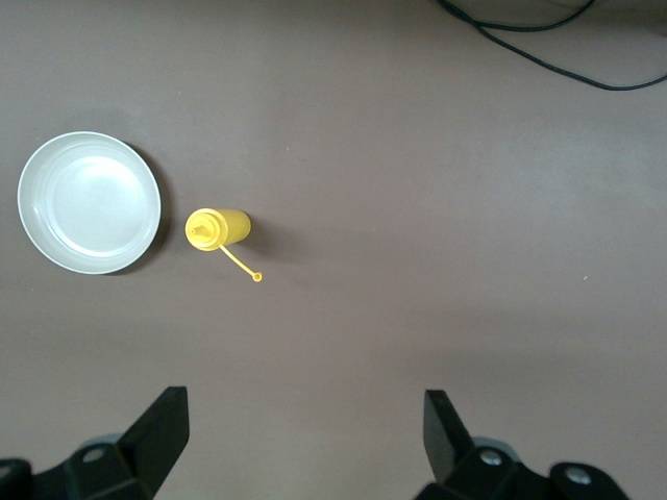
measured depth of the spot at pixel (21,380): 61.4cm
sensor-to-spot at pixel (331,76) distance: 56.2cm
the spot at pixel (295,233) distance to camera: 58.7cm
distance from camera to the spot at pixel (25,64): 56.0cm
